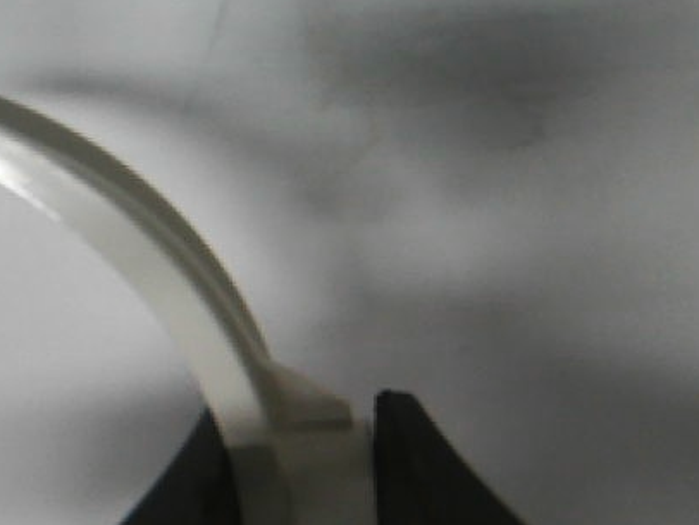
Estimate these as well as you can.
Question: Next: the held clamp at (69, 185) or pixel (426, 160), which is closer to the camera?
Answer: the held clamp at (69, 185)

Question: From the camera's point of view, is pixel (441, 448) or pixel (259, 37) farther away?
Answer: pixel (259, 37)

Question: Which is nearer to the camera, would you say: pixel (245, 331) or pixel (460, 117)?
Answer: pixel (245, 331)

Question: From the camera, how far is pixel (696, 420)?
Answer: approximately 17 centimeters

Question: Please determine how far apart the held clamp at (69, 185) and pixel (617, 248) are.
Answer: approximately 11 centimeters

